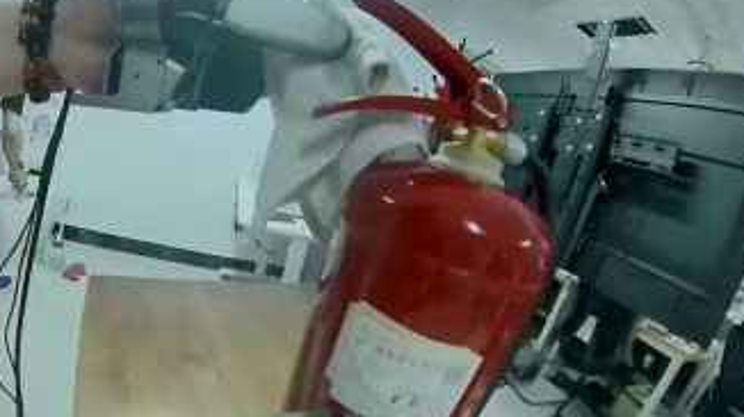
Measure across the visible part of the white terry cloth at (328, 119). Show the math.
Physical size ≈ 9.6 cm
Opposite edges: (274, 115), (424, 127)
Size in pixels = √((424 - 274)² + (127 - 115)²) = 150 px
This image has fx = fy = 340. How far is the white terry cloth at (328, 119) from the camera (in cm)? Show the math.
Distance from the camera = focal length · physical size / size in pixels = 340 · 9.6 / 150 = 21.8 cm
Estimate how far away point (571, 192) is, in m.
0.87
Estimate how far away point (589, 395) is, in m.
2.02
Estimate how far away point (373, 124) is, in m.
0.20
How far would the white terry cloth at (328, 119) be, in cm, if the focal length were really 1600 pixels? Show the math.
Distance from the camera = focal length · physical size / size in pixels = 1600 · 9.6 / 150 = 102.4 cm
